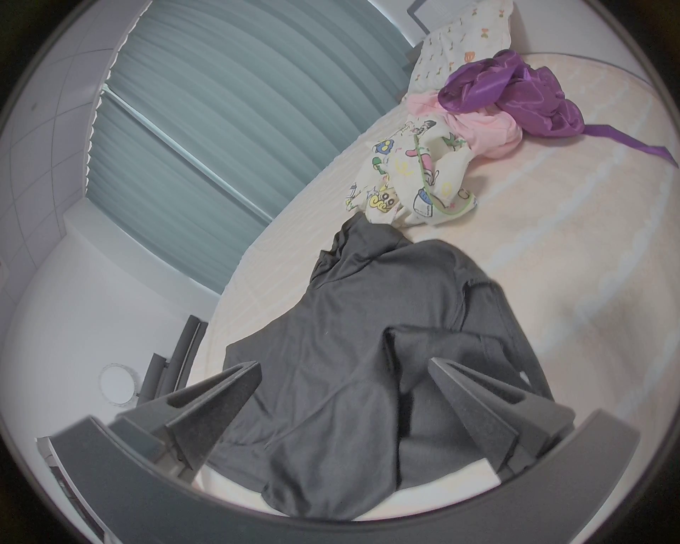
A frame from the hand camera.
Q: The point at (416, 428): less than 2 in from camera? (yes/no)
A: No
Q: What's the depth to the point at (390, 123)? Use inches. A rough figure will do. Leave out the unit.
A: 25
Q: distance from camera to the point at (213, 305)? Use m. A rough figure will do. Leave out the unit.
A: 2.25
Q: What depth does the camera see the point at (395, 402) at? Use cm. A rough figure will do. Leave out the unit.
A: 12
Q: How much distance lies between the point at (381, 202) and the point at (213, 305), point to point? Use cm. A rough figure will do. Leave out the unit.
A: 278
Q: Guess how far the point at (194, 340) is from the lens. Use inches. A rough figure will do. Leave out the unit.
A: 72
